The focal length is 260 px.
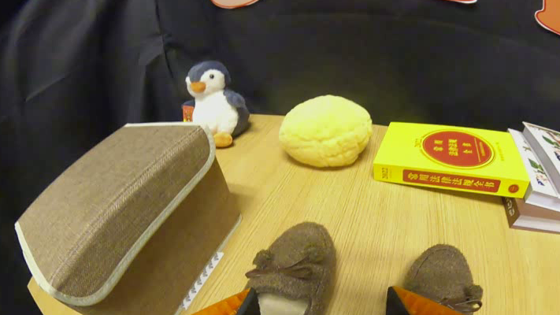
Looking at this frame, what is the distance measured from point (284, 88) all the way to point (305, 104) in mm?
356

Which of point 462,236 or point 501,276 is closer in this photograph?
point 501,276

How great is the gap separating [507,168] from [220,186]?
441 mm

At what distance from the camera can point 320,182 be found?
0.439 meters

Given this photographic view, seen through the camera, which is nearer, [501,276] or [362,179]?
[501,276]

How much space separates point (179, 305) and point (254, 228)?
17.3 centimetres

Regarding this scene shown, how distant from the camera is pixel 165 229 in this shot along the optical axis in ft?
0.811

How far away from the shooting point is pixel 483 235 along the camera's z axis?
260 millimetres

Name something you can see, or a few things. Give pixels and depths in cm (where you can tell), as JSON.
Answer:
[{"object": "plush penguin", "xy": [214, 101], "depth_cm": 58.2}, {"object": "yellow bun-shaped toy", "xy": [325, 131], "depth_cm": 43.1}, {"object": "yellow book", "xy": [450, 159], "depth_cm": 35.5}, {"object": "brown fabric storage box", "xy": [127, 218], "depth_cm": 20.1}, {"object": "wooden table", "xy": [545, 281]}]

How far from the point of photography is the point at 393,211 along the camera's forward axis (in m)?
0.345

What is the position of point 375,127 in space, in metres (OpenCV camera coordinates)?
(0.221, -0.087, 0.579)

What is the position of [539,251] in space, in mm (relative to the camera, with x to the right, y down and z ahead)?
(360, 140, 198)

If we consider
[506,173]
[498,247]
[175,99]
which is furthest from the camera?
[175,99]

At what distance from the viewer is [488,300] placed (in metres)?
0.179

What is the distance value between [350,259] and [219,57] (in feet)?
2.872

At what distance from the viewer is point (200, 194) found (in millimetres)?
304

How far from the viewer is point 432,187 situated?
0.354 m

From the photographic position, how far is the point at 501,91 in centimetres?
43.7
